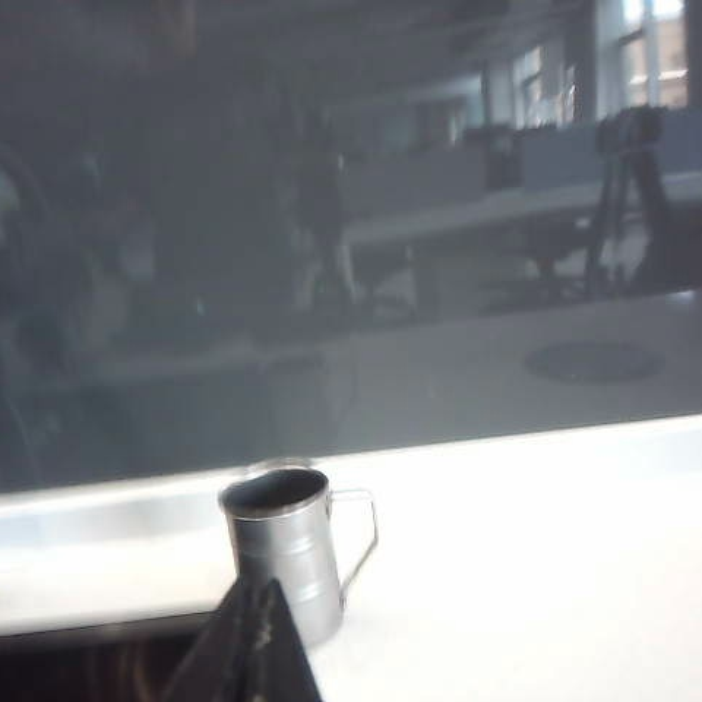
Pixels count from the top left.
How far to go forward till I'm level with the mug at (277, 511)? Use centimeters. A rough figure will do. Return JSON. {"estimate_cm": 24}
